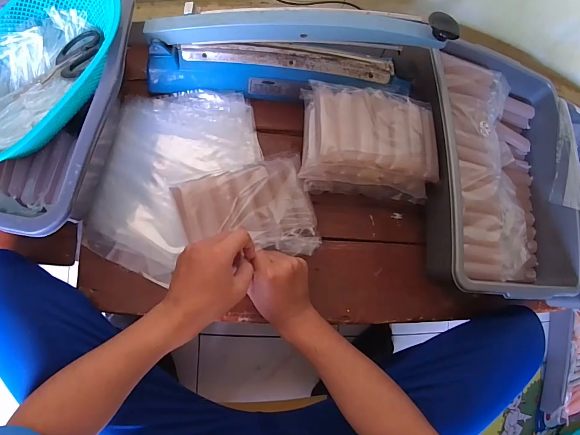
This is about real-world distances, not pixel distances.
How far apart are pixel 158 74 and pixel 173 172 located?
0.479 feet

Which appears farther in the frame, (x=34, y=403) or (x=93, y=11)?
(x=93, y=11)

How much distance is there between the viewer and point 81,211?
17.95 inches

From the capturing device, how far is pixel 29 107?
379mm

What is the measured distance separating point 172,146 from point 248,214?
0.497 ft

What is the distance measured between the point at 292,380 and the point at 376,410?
40.7 centimetres

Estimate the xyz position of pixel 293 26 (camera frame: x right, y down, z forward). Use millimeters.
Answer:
(15, -238, 423)

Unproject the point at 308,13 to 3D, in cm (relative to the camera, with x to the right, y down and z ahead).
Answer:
(3.6, -26.0, 42.7)

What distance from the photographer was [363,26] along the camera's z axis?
43.1 centimetres

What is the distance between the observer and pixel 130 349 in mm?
335

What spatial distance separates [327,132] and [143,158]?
0.857ft

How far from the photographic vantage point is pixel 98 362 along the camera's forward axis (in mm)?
317

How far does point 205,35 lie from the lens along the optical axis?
0.446 m

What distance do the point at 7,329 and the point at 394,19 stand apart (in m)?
0.618

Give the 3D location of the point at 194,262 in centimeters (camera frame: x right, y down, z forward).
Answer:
(-9.8, 4.6, 37.4)

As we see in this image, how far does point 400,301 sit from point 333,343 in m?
0.152

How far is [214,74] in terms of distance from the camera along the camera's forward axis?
1.665ft

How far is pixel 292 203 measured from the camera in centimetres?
50.5

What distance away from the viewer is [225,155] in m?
0.521

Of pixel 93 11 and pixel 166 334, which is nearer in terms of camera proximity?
pixel 166 334
